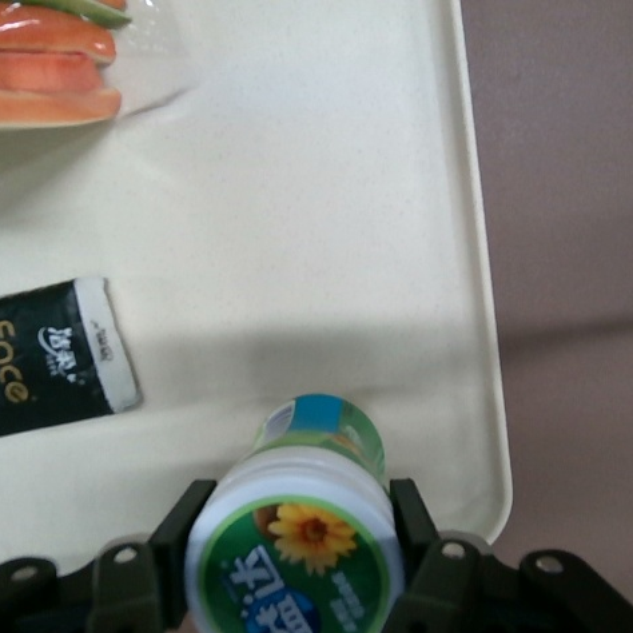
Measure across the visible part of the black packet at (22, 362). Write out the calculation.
True span ≈ 5.2 cm
Edge pixels: (8, 296), (37, 428)
Span in pixels = √((37 - 8)² + (428 - 296)²) = 135 px
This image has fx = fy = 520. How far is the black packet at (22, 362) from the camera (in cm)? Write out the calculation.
Distance from the camera = focal length · true span / span in pixels = 520 · 5.2 / 135 = 20.0 cm
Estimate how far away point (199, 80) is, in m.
0.198
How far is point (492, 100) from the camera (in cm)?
19.5
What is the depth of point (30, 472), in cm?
23.2
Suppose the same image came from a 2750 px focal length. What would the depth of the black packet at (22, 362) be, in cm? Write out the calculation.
Distance from the camera = focal length · true span / span in pixels = 2750 · 5.2 / 135 = 105.9 cm
